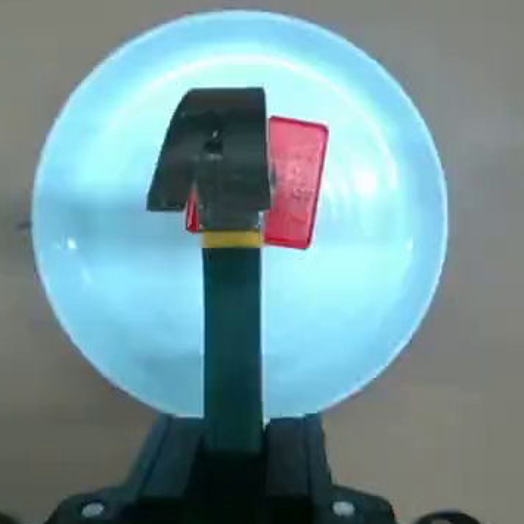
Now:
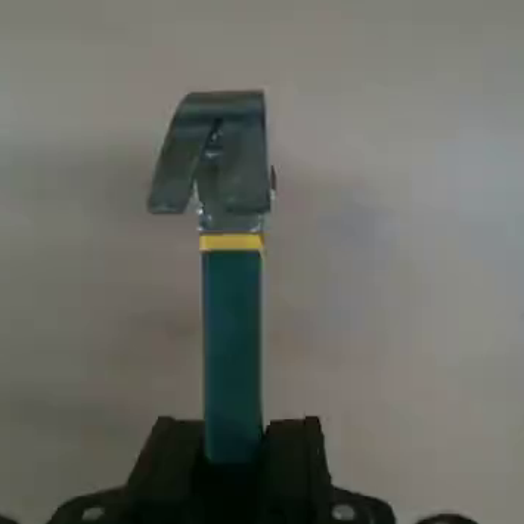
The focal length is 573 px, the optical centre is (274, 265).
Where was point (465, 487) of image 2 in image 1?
out of view
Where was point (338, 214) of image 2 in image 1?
out of view
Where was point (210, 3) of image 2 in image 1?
out of view
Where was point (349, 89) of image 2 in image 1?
out of view
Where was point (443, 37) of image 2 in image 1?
out of view
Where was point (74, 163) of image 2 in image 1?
out of view
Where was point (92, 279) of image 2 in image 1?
out of view
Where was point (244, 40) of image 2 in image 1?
out of view
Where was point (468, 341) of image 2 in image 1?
out of view
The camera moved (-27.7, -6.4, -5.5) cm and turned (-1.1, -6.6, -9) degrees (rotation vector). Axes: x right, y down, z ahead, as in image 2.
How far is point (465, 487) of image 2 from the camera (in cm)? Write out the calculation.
Same point in image 1: out of view, so can't triangulate
Depth by eye ≈ 35.5 cm
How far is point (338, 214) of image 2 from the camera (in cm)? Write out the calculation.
Same point in image 1: out of view, so can't triangulate
Depth by eye ≈ 33.9 cm
